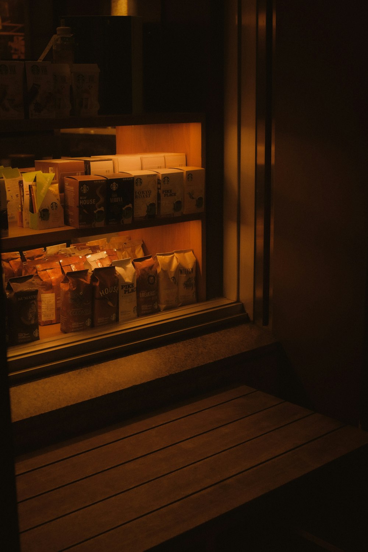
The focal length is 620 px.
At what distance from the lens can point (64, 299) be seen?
97.2 inches

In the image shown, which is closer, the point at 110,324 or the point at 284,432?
the point at 284,432

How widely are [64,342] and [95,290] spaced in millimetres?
261

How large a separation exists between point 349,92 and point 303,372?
1.16 meters

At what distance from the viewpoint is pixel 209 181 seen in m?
2.77

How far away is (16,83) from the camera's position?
7.01 ft

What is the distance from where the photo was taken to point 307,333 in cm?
262

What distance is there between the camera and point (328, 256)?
2488 millimetres

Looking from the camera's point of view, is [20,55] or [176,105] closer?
[176,105]

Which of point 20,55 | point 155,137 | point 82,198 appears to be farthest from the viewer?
point 20,55

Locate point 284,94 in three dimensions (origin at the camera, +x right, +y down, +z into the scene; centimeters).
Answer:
(40, -72, 249)

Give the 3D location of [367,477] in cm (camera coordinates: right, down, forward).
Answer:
(69, 76, 235)

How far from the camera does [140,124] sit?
247cm

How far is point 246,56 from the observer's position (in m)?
2.58

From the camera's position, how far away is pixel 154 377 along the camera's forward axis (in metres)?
2.30

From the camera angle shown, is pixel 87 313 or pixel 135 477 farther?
pixel 87 313

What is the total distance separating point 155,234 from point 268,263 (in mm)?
566

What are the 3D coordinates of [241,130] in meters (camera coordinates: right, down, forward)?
(0.24, -0.62, 2.67)

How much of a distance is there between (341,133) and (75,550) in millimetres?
1688

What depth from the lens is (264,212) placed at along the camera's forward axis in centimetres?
266

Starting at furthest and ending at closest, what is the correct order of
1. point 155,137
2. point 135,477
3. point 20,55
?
point 20,55 > point 155,137 > point 135,477

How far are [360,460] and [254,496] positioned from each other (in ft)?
1.69

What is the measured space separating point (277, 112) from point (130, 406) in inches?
51.0
